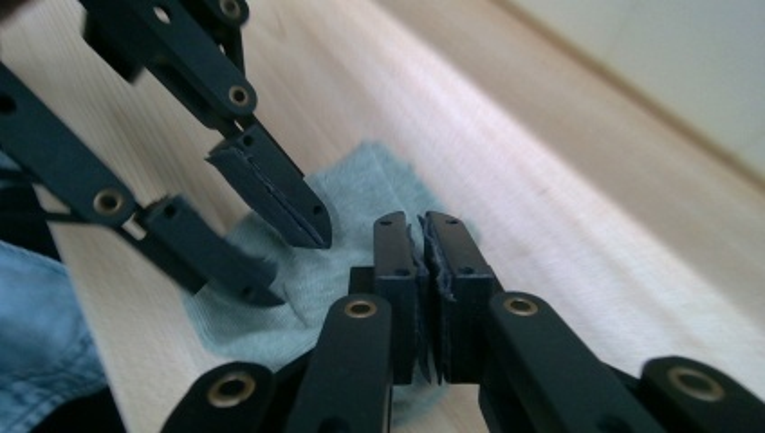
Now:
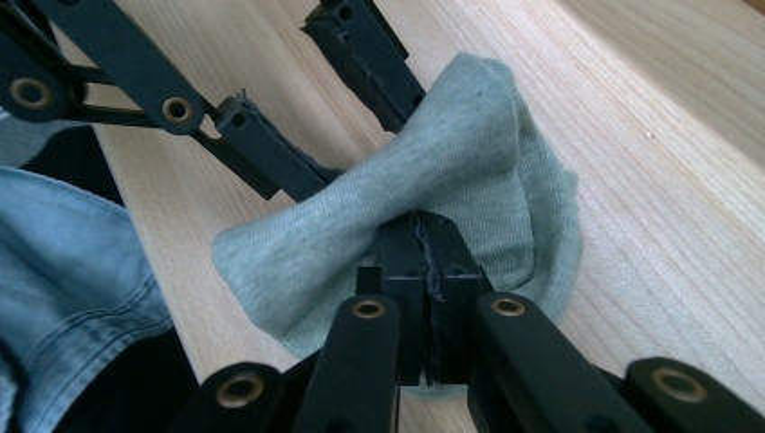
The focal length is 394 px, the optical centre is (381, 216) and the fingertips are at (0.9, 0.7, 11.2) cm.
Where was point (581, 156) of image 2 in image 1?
[488, 207]
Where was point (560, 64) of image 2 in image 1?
[467, 129]
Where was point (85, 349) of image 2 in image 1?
[7, 413]
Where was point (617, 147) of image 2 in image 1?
[518, 198]
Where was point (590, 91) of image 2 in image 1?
[495, 150]
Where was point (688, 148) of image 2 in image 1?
[573, 200]
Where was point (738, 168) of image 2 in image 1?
[610, 216]
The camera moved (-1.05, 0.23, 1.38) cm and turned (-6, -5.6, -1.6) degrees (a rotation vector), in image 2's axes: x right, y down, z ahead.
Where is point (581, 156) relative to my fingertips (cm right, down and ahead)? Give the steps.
Match in image 1: (488, 207)
Lens distortion: small
With the camera's turn undone = (488, 207) rotated by (6, 5.6, 1.6) degrees = (532, 168)
Parallax in x = 532 − 581 = -49 px
Pixels from centre = 532 − 381 = 151 px
Depth = (focal length × move right − pixels from centre × move ahead) / parallax = (394 × (-1.05) − 151 × 1.38) / (-49) = (-413.7 − 208.38) / (-49) = -622.08 / (-49) = 12.7 cm
Right of the camera = (x − centre x) × depth / focal length = (581 − 381) × 12.7 / 394 = 6.4 cm
Down from the camera = (y − centre y) × depth / focal length = (156 − 216) × 12.7 / 394 = -1.9 cm
From the fingertips = (right, down, depth) − fingertips = (6.4, -1.9, 12.7) − (0.9, 0.7, 11.2) = (5.5, -2.6, 1.5) cm
Between the fingers? no
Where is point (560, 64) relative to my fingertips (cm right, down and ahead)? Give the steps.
Match in image 1: (467, 129)
Lens distortion: small
With the camera's turn undone = (467, 129) rotated by (6, 5.6, 1.6) degrees = (515, 85)
Parallax in x = 515 − 560 = -45 px
Pixels from centre = 515 − 381 = 134 px
Depth = (focal length × move right − pixels from centre × move ahead) / parallax = (394 × (-1.05) − 134 × 1.38) / (-45) = (-413.7 − 184.92) / (-45) = -598.62 / (-45) = 13.3 cm
Right of the camera = (x − centre x) × depth / focal length = (560 − 381) × 13.3 / 394 = 6.0 cm
Down from the camera = (y − centre y) × depth / focal length = (64 − 216) × 13.3 / 394 = -5.1 cm
From the fingertips = (right, down, depth) − fingertips = (6.0, -5.1, 13.3) − (0.9, 0.7, 11.2) = (5.1, -5.8, 2.1) cm
Between the fingers? no
